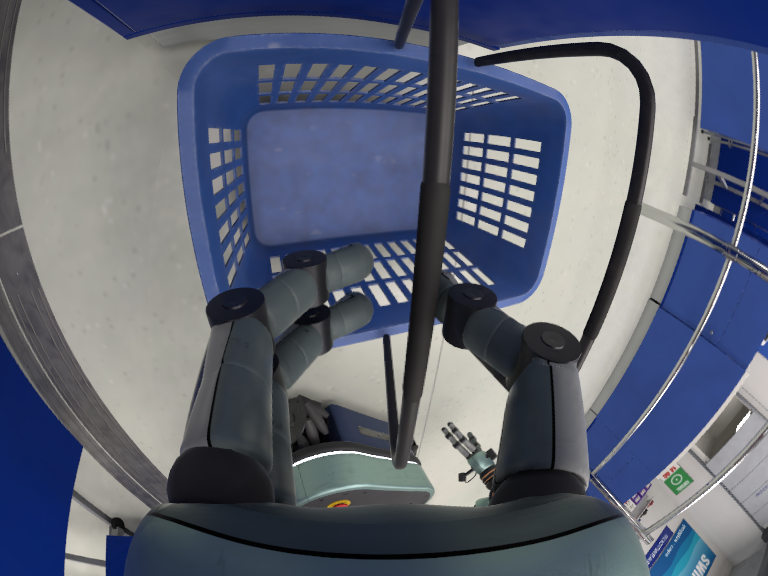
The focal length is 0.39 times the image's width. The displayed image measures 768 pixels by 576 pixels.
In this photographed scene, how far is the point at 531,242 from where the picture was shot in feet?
1.304

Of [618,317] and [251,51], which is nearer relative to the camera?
[251,51]

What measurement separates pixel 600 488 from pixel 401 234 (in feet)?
5.478

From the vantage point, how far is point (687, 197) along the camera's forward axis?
1.184 meters

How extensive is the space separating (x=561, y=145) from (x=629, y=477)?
2671 mm

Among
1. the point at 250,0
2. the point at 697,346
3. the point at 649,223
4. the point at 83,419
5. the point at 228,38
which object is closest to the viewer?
the point at 228,38

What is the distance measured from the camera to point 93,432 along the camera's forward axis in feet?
1.472

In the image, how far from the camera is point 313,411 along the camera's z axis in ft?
1.880

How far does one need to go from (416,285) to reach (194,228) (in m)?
0.198

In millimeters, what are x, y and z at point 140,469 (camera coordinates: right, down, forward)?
(-710, 529, 557)

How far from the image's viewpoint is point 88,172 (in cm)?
27.7

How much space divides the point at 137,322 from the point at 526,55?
25.83 inches

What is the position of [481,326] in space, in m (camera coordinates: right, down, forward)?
(0.032, 0.012, 0.094)

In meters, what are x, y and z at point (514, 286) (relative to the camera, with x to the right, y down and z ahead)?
(0.194, -0.002, 0.419)

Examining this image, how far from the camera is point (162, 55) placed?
253 millimetres

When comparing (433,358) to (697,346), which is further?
(697,346)

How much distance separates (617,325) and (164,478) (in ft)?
6.952

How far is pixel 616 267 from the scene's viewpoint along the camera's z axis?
0.145 meters

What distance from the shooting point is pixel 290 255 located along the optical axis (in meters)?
0.105

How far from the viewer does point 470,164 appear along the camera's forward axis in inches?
20.95

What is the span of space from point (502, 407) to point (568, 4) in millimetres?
1237

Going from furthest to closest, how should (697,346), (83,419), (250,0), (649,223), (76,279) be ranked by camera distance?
(697,346) > (649,223) > (83,419) > (76,279) > (250,0)

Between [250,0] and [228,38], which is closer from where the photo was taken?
[228,38]
